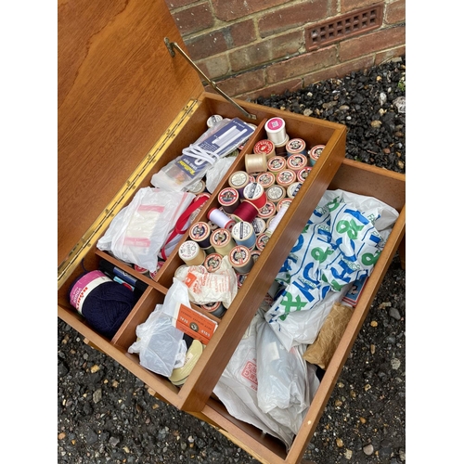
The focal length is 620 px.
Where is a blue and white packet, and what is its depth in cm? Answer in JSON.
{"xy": [328, 262], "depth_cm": 90.7}
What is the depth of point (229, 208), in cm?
88.7
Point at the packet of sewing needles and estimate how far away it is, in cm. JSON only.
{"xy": [201, 156], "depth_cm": 93.9}
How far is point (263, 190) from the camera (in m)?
0.894
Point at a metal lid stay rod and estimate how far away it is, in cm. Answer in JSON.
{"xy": [204, 76], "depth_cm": 88.3}
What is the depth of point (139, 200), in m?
0.906
